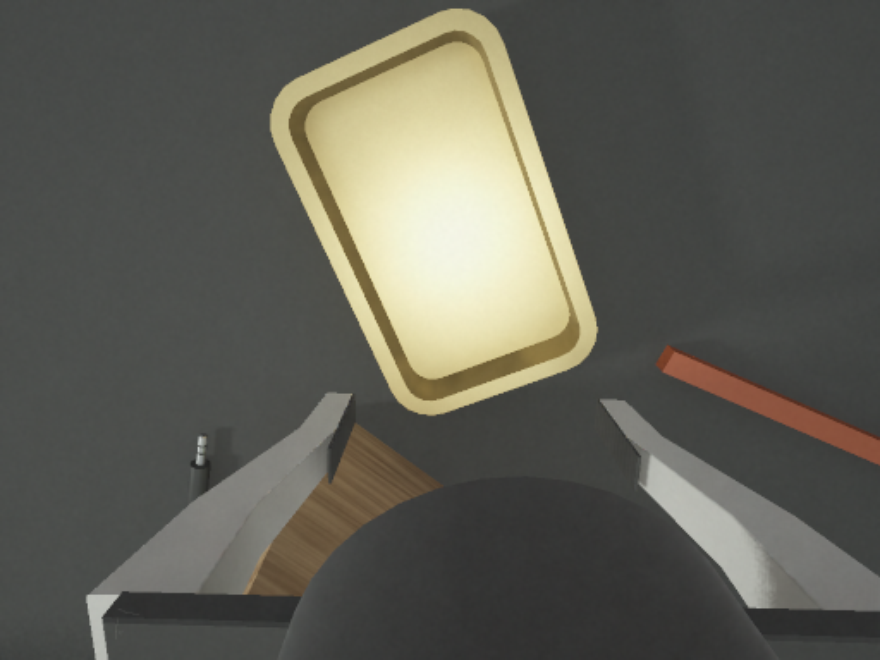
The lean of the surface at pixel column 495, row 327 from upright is 90 deg.
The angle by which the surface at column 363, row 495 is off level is 90 deg.
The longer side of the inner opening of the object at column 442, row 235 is 4 inches.
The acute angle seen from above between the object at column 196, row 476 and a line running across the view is 77 deg.
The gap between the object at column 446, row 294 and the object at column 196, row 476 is 3 inches.
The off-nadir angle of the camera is 19 deg.
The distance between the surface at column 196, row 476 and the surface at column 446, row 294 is 5 inches.
